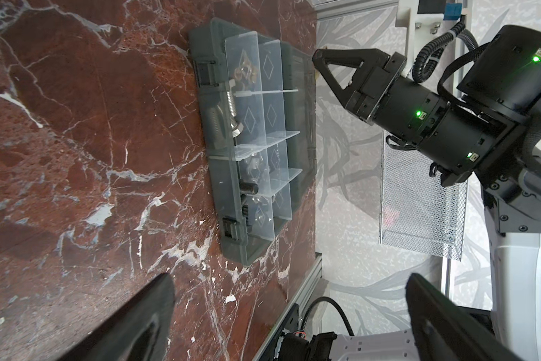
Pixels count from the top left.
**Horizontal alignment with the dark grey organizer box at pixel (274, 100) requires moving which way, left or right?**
Left

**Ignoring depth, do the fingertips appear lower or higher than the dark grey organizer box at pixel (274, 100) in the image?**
Lower

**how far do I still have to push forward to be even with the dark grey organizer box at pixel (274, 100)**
31.4 cm

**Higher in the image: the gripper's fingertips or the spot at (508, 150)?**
The spot at (508, 150)

